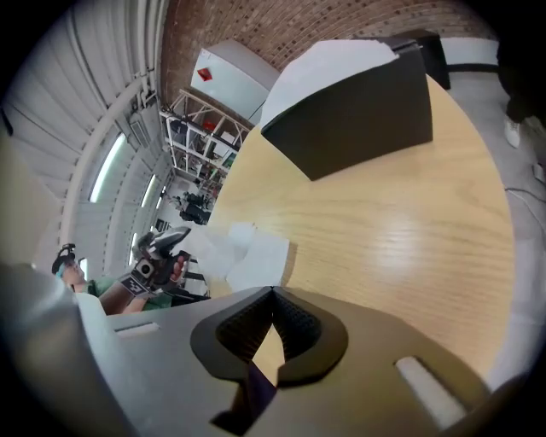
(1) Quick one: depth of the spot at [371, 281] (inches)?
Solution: It's 2.4 in away.
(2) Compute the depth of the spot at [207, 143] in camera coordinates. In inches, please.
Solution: Around 76.6 in.
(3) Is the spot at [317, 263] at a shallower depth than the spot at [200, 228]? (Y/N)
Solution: Y
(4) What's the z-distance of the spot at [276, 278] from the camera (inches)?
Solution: It's 4.7 in away.
